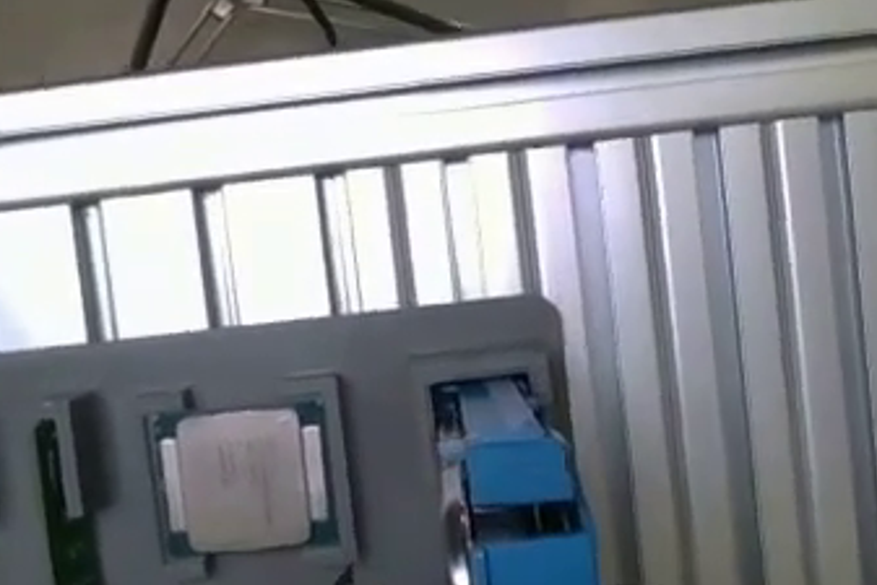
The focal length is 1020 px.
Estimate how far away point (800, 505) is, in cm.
32.7
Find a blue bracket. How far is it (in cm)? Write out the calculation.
Position in the image: (532, 523)
Edges: (475, 545), (592, 521)
Size in the image = √((592 - 475)² + (545 - 521)²) = 119 px
Actual size ≈ 2.0 cm
Distance from the camera = focal length · actual size / size in the image = 1020 · 2.0 / 119 = 17.1 cm
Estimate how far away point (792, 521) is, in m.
0.327
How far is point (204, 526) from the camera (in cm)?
30.7
